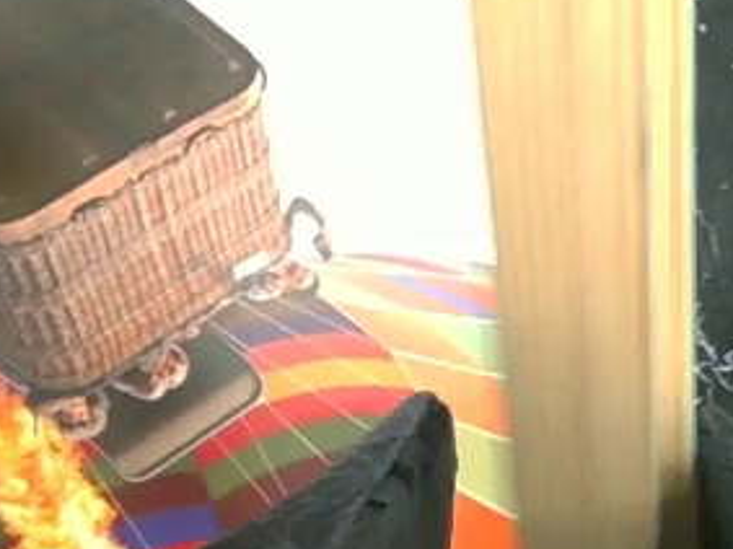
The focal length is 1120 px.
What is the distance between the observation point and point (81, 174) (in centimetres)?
28.0

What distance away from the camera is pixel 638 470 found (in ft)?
0.357

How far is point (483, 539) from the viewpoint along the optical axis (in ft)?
1.112

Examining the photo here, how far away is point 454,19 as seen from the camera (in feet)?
0.986

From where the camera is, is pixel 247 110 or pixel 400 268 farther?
pixel 400 268

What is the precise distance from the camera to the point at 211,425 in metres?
0.303

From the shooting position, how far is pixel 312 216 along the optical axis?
0.983 ft

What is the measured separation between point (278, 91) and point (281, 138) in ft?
0.038

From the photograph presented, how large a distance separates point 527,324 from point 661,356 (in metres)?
0.013

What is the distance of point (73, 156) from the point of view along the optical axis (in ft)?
0.914

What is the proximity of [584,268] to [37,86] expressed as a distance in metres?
0.199

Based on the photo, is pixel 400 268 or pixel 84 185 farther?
pixel 400 268

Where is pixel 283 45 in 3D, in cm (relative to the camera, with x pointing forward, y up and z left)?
(28.8, 5.7, 1.9)

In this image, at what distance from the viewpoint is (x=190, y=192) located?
28.9 centimetres

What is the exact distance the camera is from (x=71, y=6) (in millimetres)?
272

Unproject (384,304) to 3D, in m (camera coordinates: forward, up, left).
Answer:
(0.312, -0.008, -0.006)

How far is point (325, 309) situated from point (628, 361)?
20.5cm

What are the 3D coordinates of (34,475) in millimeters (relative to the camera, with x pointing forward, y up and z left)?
(291, -49, 78)

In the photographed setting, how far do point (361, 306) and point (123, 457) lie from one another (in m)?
0.071

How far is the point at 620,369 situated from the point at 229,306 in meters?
0.201
